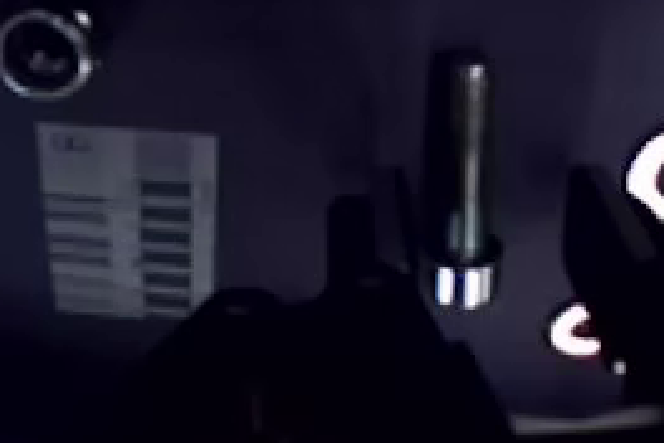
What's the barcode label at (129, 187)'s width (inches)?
1.4

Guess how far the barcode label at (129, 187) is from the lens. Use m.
0.191

